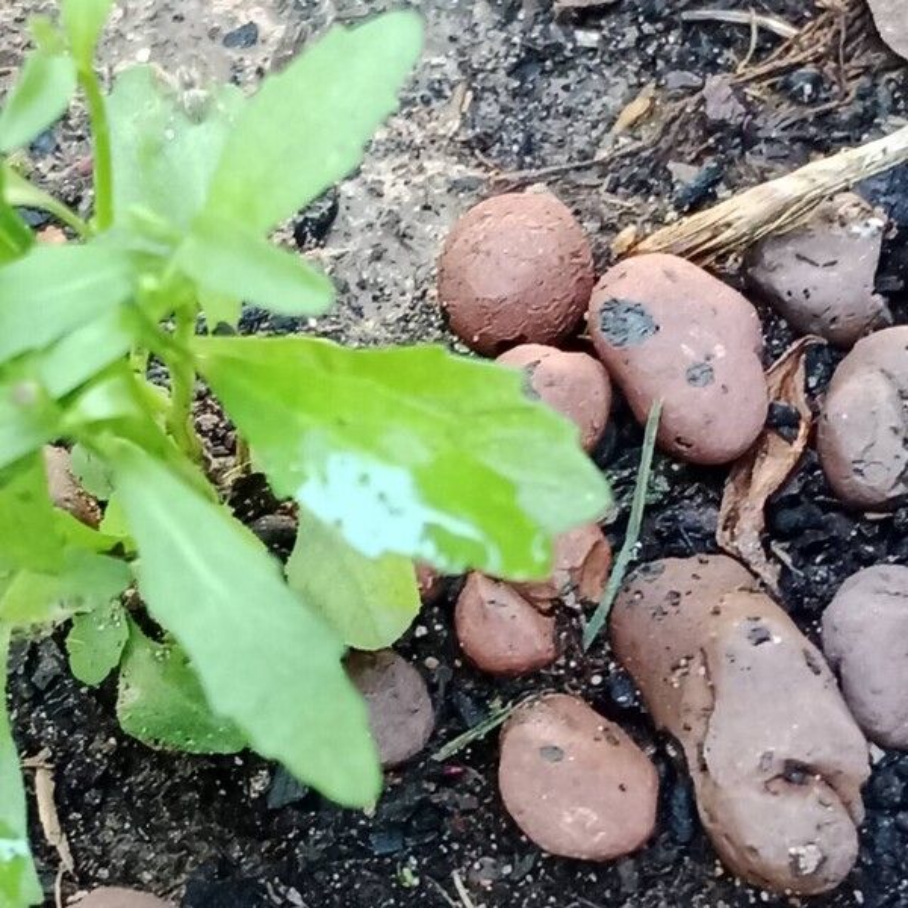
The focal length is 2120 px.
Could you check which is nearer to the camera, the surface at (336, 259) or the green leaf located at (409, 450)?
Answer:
the green leaf located at (409, 450)
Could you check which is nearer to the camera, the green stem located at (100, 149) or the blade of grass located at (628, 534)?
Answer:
the green stem
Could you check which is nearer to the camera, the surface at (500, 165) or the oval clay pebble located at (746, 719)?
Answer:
the oval clay pebble located at (746, 719)
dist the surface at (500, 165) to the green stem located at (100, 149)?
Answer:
roughly 6.8 centimetres
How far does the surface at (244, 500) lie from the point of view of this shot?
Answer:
roughly 20.6 centimetres
